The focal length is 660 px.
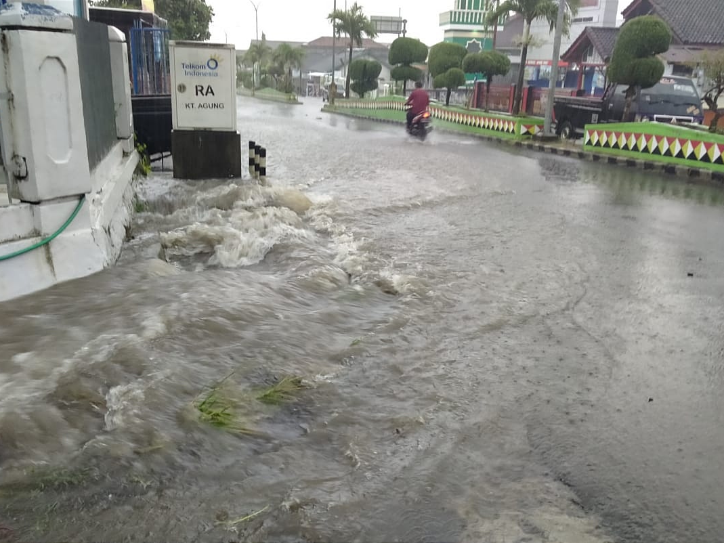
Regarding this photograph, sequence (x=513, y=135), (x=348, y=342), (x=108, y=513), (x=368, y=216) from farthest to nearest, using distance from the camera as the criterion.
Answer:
(x=513, y=135)
(x=368, y=216)
(x=348, y=342)
(x=108, y=513)

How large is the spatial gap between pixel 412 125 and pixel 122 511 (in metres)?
23.8

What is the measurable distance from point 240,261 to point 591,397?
4031 millimetres

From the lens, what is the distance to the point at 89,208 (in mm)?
5383

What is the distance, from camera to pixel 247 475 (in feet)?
11.0

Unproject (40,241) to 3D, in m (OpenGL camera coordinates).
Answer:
(-2.46, 0.23, -4.93)

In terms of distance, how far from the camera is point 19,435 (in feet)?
11.4

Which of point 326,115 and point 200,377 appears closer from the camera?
point 200,377

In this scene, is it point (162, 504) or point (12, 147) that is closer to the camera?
point (162, 504)

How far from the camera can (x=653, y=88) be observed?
2146 centimetres

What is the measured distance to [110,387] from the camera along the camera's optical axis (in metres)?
3.99

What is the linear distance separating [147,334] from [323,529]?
2.30 m

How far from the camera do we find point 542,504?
3.27 m

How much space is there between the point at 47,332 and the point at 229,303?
1.44 metres

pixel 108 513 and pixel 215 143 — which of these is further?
pixel 215 143

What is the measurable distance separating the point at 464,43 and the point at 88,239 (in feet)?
191

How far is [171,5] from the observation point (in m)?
24.9

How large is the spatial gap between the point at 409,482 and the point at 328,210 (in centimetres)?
705

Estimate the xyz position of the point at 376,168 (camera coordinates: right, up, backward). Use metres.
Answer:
(0.32, 2.36, -15.07)

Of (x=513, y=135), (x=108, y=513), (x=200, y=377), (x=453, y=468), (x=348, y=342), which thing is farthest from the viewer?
(x=513, y=135)

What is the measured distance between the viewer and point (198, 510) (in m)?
3.04

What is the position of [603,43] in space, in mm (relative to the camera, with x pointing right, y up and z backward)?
(11575, 10958, -31951)

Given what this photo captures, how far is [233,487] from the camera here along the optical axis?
10.6ft
